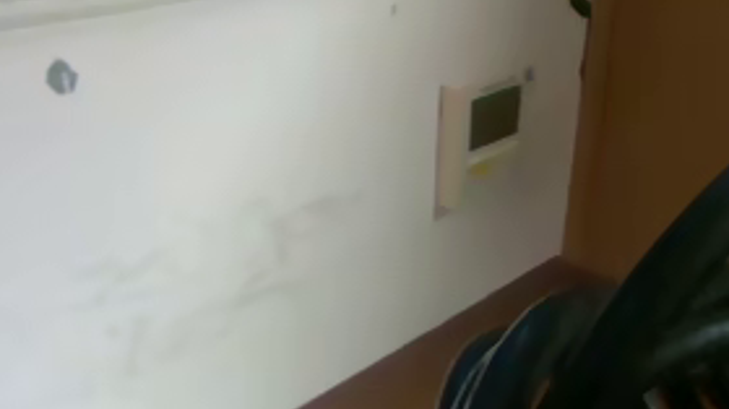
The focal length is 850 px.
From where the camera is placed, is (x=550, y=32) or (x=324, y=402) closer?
(x=324, y=402)

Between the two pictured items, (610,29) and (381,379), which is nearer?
(381,379)

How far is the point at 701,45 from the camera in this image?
2.718 feet

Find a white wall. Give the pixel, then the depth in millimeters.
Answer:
(45, 311), 564 millimeters

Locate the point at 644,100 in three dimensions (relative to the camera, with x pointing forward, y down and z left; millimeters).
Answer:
(894, -114, -304)

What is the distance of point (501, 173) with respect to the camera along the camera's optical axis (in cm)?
87.9

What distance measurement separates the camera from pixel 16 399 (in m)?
0.567

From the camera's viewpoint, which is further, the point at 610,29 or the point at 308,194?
the point at 610,29

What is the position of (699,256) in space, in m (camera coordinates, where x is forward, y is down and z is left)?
(0.094, 0.006, -0.039)

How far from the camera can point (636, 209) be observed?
937 millimetres

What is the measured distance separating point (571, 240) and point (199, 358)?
1.716ft

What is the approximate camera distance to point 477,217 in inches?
34.36

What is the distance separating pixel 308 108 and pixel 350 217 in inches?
4.49

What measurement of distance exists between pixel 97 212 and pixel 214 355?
16.3cm

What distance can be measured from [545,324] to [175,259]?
54.0 cm

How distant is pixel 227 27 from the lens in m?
0.596

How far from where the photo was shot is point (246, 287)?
676 mm

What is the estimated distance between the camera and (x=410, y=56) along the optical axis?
0.727 metres
